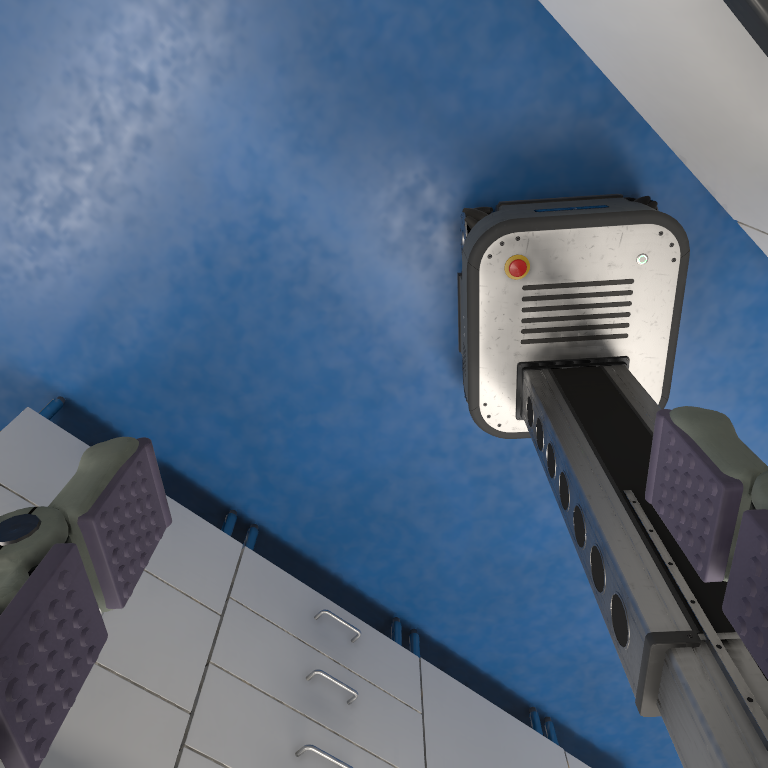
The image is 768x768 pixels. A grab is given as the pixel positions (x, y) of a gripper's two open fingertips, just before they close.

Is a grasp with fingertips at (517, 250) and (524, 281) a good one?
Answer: Yes

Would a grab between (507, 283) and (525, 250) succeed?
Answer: Yes

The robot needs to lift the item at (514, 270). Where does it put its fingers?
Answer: [[504, 276], [530, 258]]

